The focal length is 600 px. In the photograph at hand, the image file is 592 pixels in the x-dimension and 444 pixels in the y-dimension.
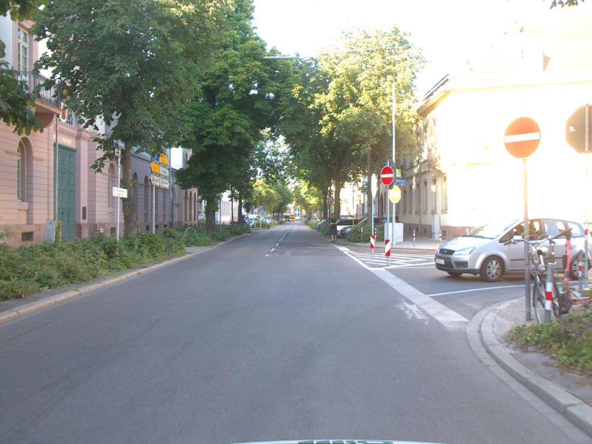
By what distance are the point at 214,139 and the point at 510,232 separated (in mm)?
25883

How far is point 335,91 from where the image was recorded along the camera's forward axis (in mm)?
33610

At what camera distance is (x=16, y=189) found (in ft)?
76.5

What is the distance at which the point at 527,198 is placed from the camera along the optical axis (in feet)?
105

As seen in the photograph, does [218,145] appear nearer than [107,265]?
No

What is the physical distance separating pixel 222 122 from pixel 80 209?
8970 millimetres

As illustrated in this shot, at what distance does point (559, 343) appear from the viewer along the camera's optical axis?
6.28 meters

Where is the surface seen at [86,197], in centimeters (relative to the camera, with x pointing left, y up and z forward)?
(1112, 125, 3202)

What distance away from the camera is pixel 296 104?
117 ft

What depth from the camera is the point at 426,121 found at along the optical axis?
40256mm

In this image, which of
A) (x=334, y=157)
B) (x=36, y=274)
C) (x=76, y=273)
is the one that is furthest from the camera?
(x=334, y=157)

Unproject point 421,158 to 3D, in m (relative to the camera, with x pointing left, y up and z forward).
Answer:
(-8.84, 4.28, 41.88)

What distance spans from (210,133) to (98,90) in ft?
54.9

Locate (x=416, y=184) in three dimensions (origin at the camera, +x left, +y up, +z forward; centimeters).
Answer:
(-892, 264, 4397)

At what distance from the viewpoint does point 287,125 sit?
36.0m

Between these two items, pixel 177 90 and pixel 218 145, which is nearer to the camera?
pixel 177 90

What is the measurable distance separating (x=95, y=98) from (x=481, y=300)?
13003mm

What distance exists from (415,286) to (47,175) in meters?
19.0

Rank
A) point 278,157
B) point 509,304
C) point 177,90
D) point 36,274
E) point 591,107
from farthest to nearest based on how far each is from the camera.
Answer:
point 278,157 > point 591,107 > point 177,90 > point 36,274 > point 509,304

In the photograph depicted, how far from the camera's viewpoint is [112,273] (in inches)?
632

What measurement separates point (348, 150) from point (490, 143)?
9.75 metres

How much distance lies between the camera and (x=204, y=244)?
32449 mm

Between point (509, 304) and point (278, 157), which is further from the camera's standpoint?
point (278, 157)
